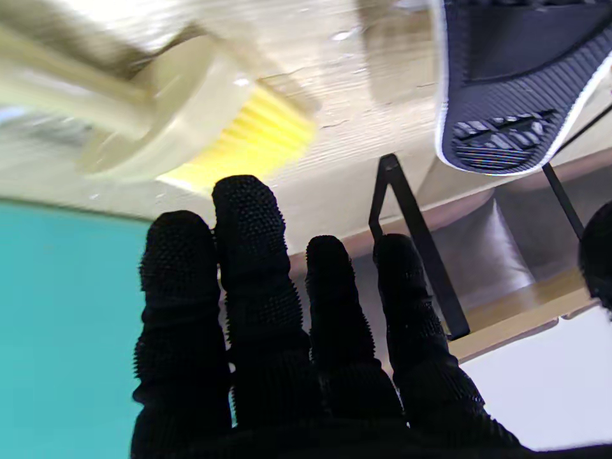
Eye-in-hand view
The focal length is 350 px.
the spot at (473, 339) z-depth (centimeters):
23.6
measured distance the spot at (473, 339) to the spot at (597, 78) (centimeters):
18.2
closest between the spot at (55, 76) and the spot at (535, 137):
spot at (55, 76)
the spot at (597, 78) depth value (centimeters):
11.4
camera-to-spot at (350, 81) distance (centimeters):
18.0
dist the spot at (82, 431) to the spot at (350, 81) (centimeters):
20.4
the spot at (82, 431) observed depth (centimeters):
16.2
